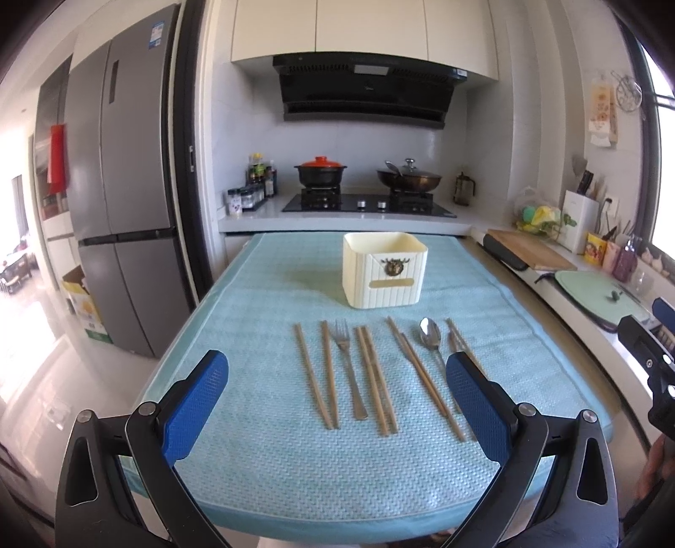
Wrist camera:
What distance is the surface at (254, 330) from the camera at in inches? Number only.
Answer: 18.2
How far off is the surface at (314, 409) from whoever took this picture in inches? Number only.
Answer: 12.5
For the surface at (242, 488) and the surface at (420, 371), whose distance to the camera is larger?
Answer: surface at (420, 371)
